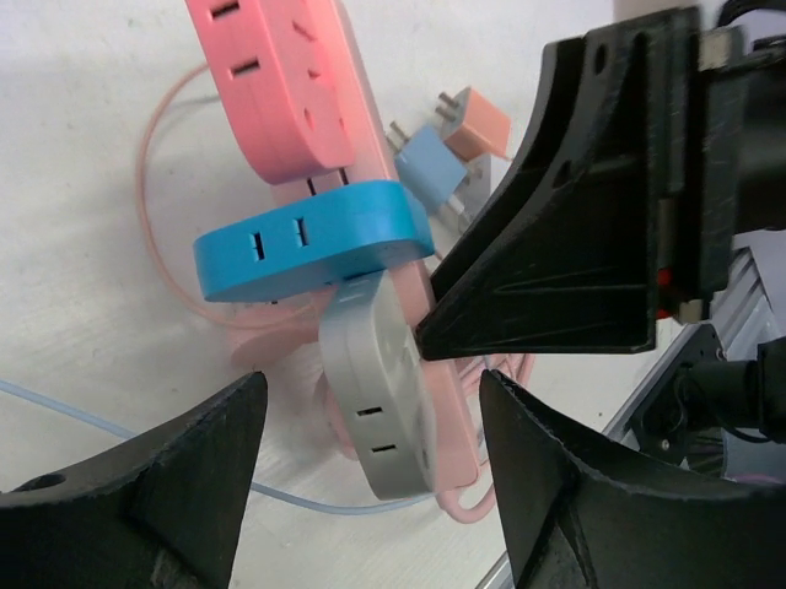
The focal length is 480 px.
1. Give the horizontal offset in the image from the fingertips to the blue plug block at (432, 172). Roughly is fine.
Probably 3 centimetres to the right.
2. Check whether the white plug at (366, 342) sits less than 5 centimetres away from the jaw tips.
yes
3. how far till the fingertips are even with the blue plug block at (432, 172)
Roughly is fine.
Around 18 centimetres to go.
